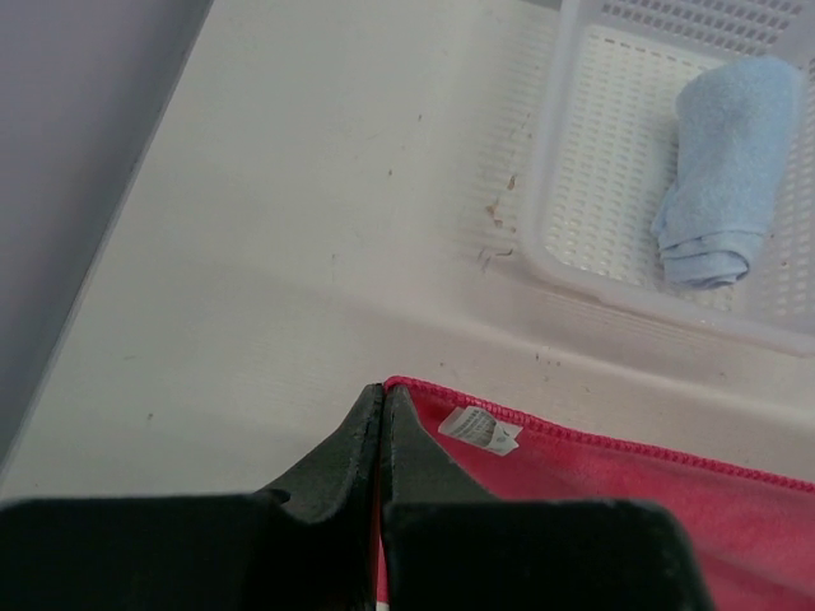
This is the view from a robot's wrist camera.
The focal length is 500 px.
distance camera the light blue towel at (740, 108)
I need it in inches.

14.6 in.

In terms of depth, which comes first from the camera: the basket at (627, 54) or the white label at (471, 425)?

The white label.

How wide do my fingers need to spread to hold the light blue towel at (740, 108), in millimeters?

78 mm.

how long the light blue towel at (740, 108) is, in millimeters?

180 mm.

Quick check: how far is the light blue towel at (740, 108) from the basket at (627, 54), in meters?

0.148 m.

